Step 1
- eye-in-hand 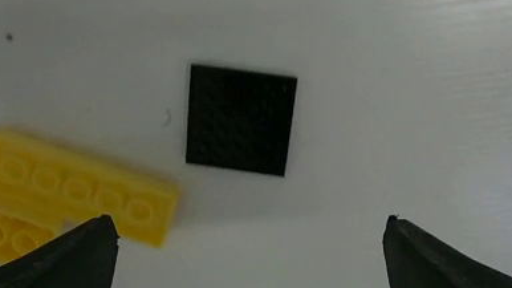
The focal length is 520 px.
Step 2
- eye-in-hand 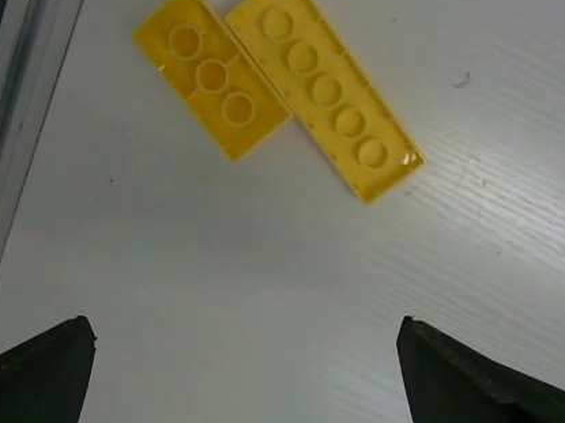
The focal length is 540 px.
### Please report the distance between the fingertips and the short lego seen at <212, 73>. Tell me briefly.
Around 115 millimeters to the short lego seen at <212, 73>.

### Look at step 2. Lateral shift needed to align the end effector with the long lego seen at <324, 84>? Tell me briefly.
Should be 31 millimeters to the right.

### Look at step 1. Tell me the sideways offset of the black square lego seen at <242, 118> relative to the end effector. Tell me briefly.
Something like 6 millimeters to the left.

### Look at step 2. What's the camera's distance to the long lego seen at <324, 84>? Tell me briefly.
Depth: 219 millimeters.

